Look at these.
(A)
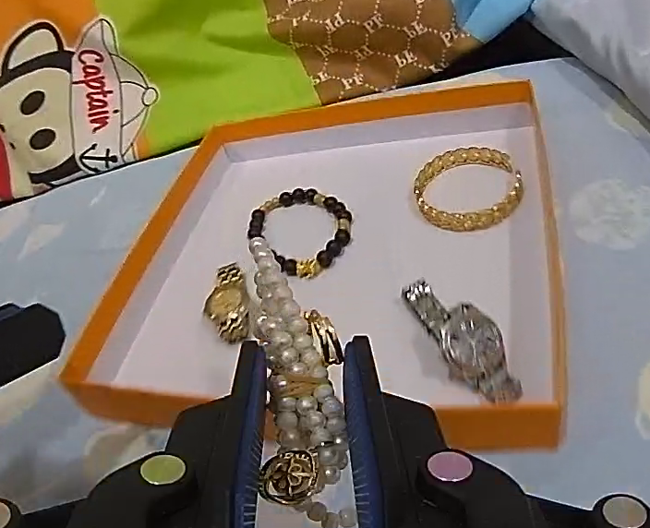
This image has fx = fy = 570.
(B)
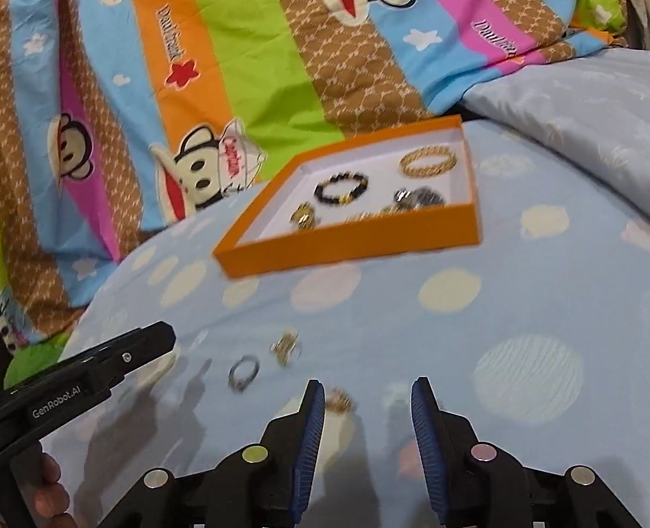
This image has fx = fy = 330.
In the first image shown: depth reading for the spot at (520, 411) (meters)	0.17
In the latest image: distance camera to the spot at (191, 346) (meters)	0.24
